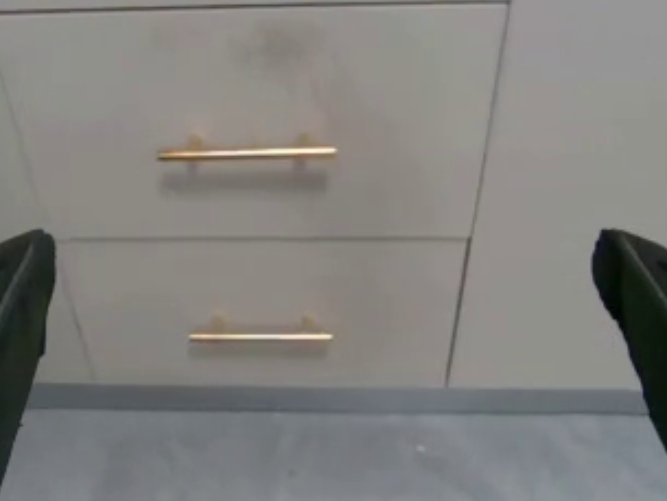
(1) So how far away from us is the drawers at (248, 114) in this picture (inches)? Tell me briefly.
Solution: Looking through the camera, the drawers at (248, 114) is about 23.9 inches away.
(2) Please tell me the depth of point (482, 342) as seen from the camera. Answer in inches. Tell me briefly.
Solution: Point (482, 342) lies at roughly 31.8 inches from the camera.
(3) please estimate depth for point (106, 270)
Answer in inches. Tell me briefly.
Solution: Point (106, 270) sits 28.6 inches from the camera.
